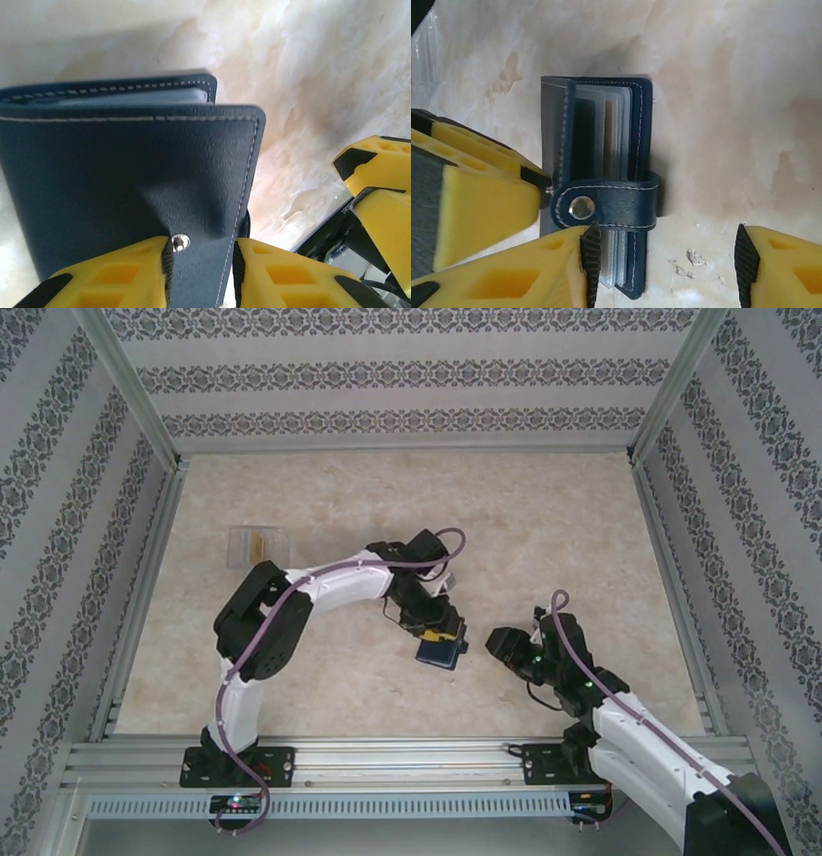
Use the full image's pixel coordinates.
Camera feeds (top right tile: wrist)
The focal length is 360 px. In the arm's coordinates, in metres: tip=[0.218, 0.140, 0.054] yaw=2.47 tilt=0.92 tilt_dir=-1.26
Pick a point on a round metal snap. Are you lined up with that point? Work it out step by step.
Round metal snap: at (583, 205)
Where the gripper would land, going straight down: (764, 208)
Error right in the image ~ -0.063 m
Error up in the image ~ -0.004 m
Image right, in the arm's axes = (cos(yaw), sin(yaw)) = (cos(2.47), sin(2.47)) = (-0.783, 0.622)
Image up, in the arm's axes = (-sin(yaw), cos(yaw)) = (-0.622, -0.783)
Move = error right * image right + error up * image up = -0.063 * (-0.783, 0.622) + (-0.004) * (-0.622, -0.783) = (0.052, -0.036) m
New position = tip + move = (0.218, 0.140) + (0.052, -0.036) = (0.270, 0.104) m
Distance to move = sqrt(0.052**2 + (-0.036)**2) = 0.063 m
Lined up (within 0.02 m)? 0.063 >= 0.02, so no
